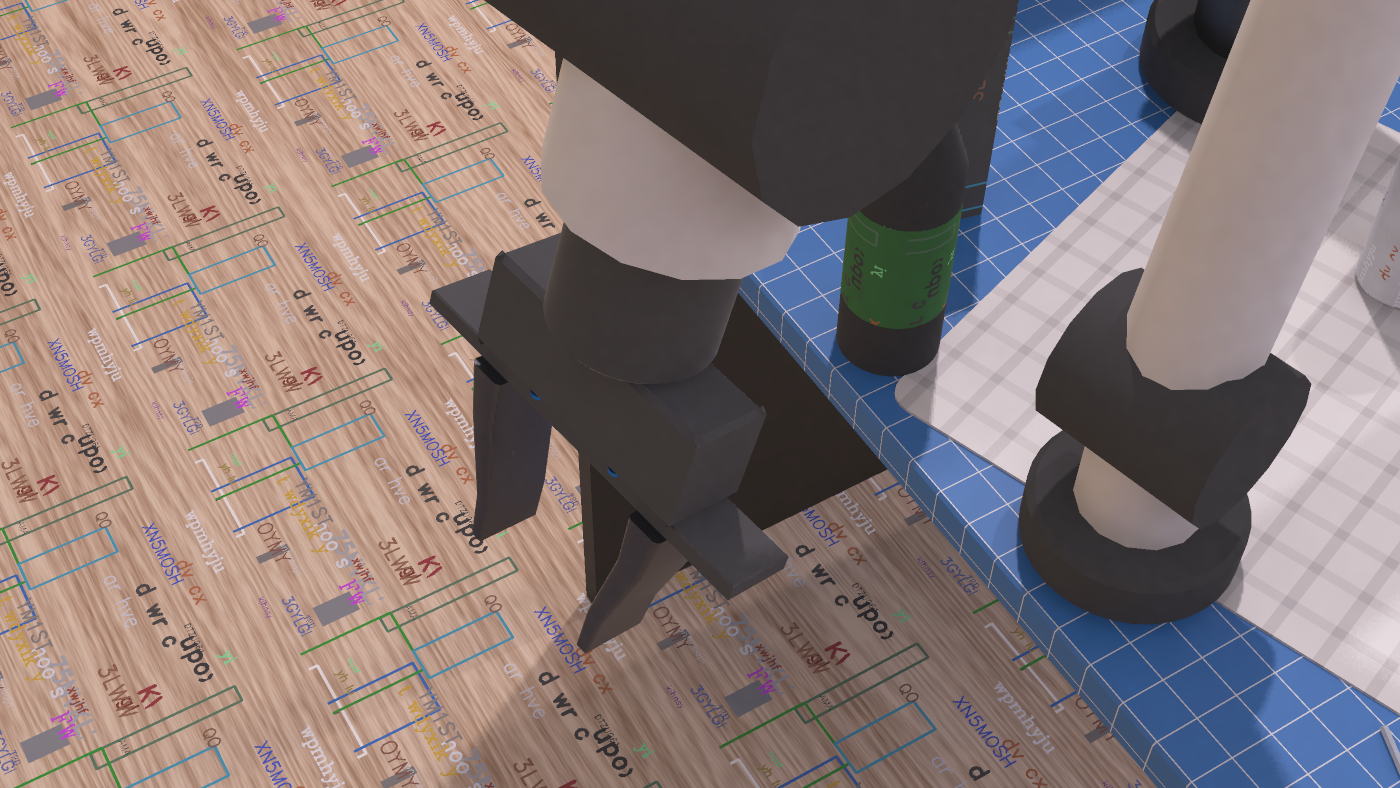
the point at (355, 269) depth (from camera) (meters) ... 1.97
the point at (287, 507) range from camera (meters) ... 1.77
the point at (891, 728) depth (meters) ... 1.62
the point at (580, 114) camera range (meters) ... 0.44
the point at (634, 187) camera distance (meters) ... 0.44
